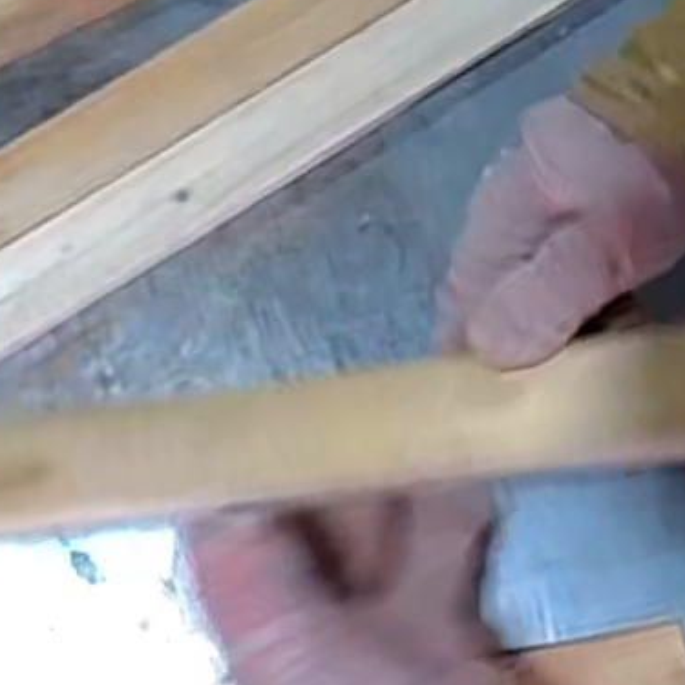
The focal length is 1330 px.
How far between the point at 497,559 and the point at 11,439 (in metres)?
0.21

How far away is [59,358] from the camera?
57.9 centimetres

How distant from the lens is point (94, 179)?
578 mm

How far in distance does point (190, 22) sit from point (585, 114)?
0.774 ft

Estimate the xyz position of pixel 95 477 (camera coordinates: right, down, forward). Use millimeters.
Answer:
(-87, 47, 476)

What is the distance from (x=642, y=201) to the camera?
0.42 m

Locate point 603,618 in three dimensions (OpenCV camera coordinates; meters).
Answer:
(0.107, 0.113, 0.559)

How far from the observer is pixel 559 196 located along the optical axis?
16.90 inches

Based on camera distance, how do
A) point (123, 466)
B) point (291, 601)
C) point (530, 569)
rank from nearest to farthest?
point (291, 601)
point (123, 466)
point (530, 569)

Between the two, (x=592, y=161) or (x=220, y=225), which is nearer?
(x=592, y=161)

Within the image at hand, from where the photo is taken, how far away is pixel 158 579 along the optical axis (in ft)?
1.83

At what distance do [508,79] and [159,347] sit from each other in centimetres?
19.8

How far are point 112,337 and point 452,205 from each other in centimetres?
16.0

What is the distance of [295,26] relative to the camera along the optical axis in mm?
590

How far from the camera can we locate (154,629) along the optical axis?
55.8cm

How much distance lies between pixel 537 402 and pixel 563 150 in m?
0.08

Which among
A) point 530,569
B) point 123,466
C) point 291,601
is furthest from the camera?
point 530,569

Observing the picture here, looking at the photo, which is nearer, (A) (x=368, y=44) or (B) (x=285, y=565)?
(B) (x=285, y=565)

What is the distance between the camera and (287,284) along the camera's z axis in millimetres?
586

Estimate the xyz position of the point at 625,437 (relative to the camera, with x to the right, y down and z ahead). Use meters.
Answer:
(0.090, 0.030, 0.427)

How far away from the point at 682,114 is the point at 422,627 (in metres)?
0.19

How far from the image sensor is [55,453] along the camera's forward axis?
1.575 ft

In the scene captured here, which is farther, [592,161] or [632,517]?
[632,517]
